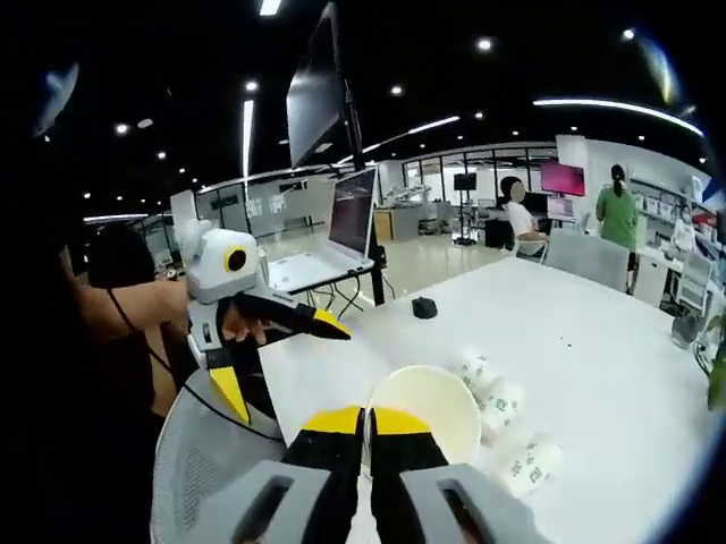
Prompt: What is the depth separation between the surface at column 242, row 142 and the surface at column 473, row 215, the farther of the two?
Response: About 1.27 m.

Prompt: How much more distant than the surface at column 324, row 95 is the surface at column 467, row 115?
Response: About 2.56 m.

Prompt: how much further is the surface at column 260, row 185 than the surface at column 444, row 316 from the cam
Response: About 4.33 m.

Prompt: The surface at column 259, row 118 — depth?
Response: About 2.67 m.

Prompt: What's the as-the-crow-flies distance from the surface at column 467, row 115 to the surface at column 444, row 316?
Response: About 4.19 m.

